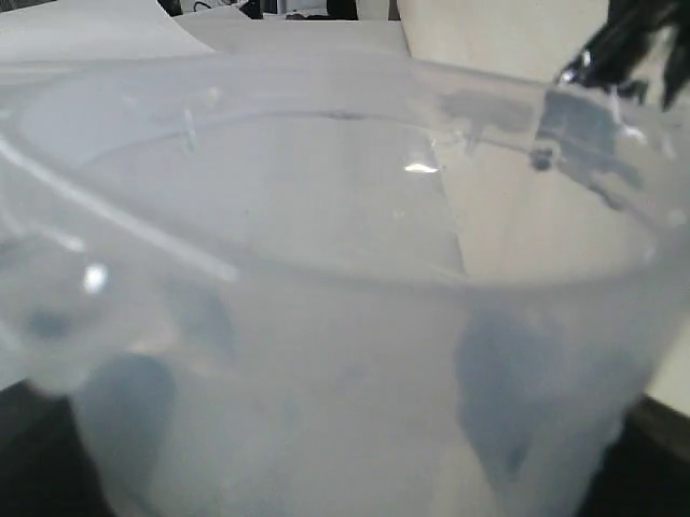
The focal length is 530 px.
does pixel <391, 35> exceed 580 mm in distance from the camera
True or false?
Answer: true
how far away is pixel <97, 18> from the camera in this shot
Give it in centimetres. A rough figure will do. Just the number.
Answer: 73
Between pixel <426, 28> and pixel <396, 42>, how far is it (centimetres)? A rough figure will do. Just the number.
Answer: 16
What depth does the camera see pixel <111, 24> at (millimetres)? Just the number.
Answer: 729
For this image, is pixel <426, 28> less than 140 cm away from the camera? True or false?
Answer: true
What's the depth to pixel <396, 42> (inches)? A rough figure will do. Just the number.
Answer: 34
